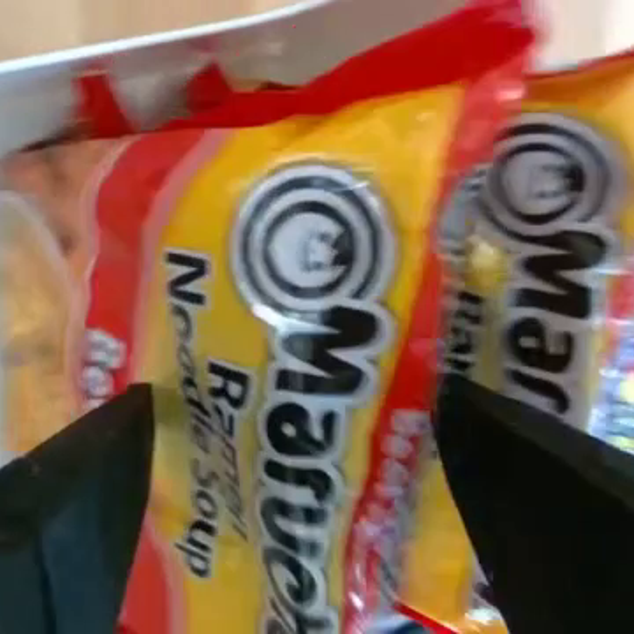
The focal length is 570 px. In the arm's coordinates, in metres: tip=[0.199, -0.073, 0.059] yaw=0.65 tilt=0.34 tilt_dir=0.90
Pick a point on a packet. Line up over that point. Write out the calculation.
Packet: pixel (233, 228)
Going straight down, the gripper lands at: (293, 414)
Offset right in the picture ≈ -0.016 m
Offset up in the picture ≈ 0.037 m
Picture right, in the arm's axes = (cos(yaw), sin(yaw)) = (cos(0.65), sin(0.65)) = (0.796, 0.605)
Picture up, in the arm's axes = (-sin(yaw), cos(yaw)) = (-0.605, 0.796)
Move = offset right × picture right + offset up × picture up = -0.016 × (0.796, 0.605) + 0.037 × (-0.605, 0.796) = (-0.035, 0.020) m
Goal = tip + move = (0.199, -0.073) + (-0.035, 0.020) = (0.164, -0.053) m
Length of the move = √((-0.035)² + 0.020²) = 0.040 m
Lined up to begin with (within 0.02 m)? 0.040 ≥ 0.02, so no
